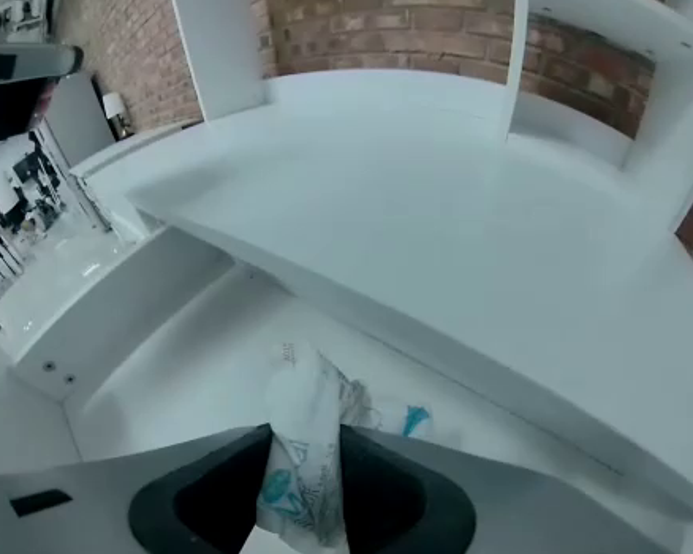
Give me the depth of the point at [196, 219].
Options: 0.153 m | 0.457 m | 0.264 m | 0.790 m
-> 0.153 m
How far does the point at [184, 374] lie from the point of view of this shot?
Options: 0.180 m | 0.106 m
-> 0.180 m
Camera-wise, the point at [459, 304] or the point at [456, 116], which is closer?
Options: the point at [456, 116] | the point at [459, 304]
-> the point at [459, 304]
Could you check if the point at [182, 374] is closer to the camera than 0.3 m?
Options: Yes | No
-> Yes
